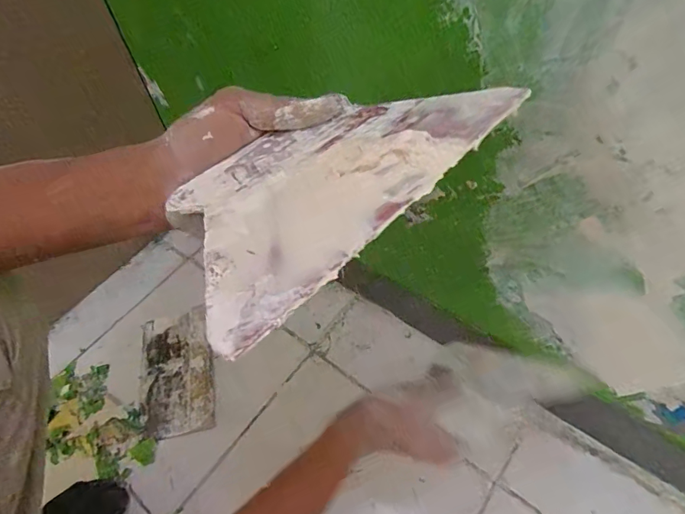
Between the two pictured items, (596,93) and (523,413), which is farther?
(523,413)

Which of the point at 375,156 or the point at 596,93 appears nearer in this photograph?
the point at 375,156

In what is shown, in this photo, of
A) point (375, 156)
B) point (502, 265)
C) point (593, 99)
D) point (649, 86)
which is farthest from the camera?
point (502, 265)

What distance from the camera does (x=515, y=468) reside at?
564 millimetres

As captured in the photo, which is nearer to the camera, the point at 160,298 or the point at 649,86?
the point at 649,86

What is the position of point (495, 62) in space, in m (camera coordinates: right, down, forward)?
(0.107, -0.138, 0.309)

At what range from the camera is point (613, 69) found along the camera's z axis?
0.879 feet

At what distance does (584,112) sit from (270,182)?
0.714 ft

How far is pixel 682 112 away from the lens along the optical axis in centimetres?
26.1

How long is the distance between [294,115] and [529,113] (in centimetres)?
17.4

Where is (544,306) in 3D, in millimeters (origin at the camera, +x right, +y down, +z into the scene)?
(206, 50, 456)

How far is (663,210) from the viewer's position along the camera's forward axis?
311 mm

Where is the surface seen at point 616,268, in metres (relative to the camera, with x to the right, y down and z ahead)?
(0.225, 0.009, 0.368)

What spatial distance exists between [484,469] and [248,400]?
13.07 inches

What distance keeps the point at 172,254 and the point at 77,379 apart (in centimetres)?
26.1

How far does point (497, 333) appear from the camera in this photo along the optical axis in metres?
0.54

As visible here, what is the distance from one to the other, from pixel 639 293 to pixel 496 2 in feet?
0.85

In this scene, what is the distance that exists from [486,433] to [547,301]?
23.0 centimetres

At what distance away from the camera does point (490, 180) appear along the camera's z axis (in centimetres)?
38.3

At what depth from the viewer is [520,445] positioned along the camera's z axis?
1.892ft

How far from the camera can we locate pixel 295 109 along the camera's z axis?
0.27 metres

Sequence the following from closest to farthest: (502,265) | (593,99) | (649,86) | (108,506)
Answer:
(649,86), (593,99), (502,265), (108,506)

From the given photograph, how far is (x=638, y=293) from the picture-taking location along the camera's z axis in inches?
14.58
